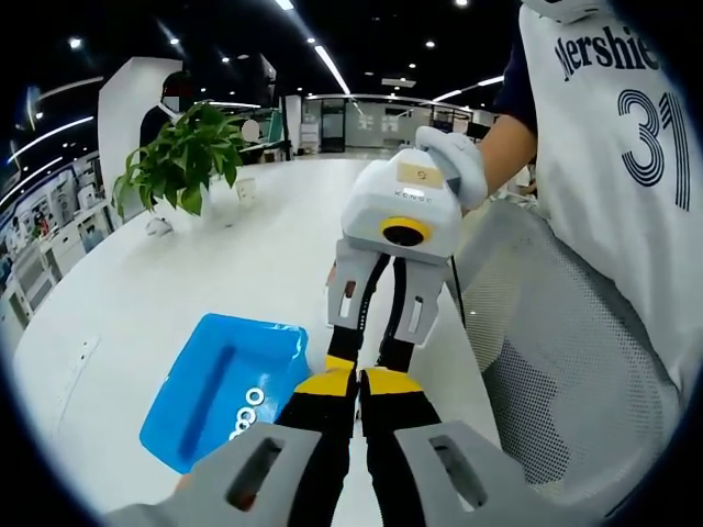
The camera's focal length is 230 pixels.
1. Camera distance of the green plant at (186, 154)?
13.4 inches.
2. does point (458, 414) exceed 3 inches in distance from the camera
Yep.
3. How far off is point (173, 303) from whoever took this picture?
11.4 inches.
